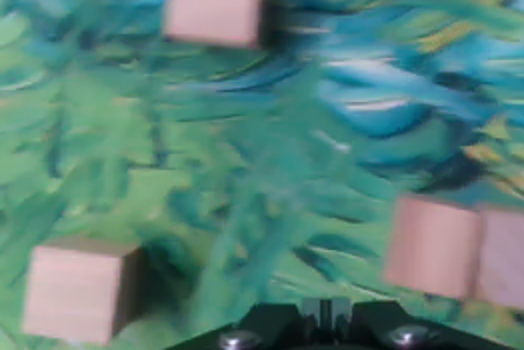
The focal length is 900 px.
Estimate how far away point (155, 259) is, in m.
0.340
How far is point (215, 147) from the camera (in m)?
0.341
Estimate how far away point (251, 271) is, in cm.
33.8
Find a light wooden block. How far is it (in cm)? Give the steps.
Pixel: (85, 273)
Opposite edges: (26, 284), (136, 297)
Apparent size = sqrt((136 - 26)^2 + (297 - 284)^2) = 111 px
Real size ≈ 3.8 cm
Depth = focal length * real size / apparent size = 900 * 3.8 / 111 = 30.8 cm
